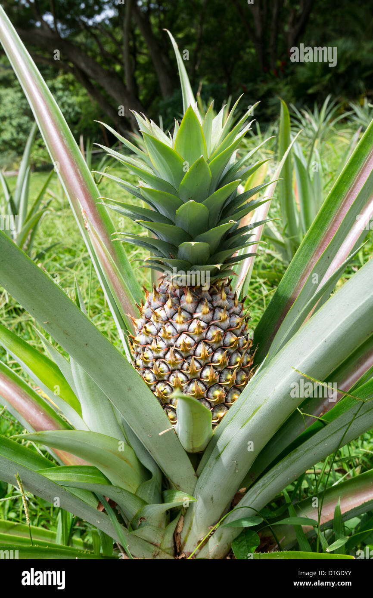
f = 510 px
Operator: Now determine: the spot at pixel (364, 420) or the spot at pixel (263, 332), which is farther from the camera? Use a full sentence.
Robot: Between the spot at pixel (263, 332) and the spot at pixel (364, 420), the one that lies farther from the camera is the spot at pixel (263, 332).
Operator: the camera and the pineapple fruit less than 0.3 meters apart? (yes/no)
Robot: No
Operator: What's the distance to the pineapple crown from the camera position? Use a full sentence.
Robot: Looking through the camera, the pineapple crown is about 0.504 meters away.
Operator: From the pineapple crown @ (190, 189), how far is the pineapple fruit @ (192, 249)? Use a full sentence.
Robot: The real-world distance between the pineapple crown @ (190, 189) and the pineapple fruit @ (192, 249) is approximately 0.059 meters.
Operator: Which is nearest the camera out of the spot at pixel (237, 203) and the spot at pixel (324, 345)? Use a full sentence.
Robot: Of the spot at pixel (324, 345) and the spot at pixel (237, 203), the one nearer the lens is the spot at pixel (324, 345).
